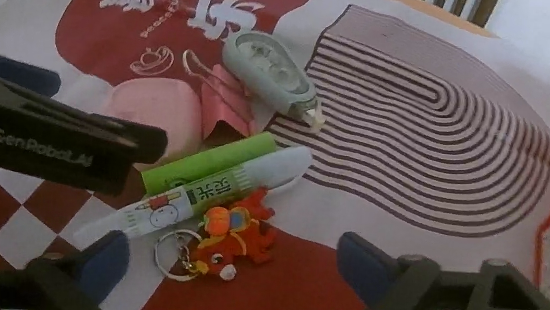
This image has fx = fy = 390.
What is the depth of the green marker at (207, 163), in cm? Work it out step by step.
Real size ≈ 8.1 cm
Edge pixels: (143, 184), (275, 141)
Size in the image = √((275 - 143)² + (184 - 141)²) = 139 px
Distance = focal length × real size / size in the image = 390 × 8.1 / 139 = 22.7 cm
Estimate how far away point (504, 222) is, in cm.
21.1
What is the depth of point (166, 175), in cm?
21.6
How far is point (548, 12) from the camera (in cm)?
73.9
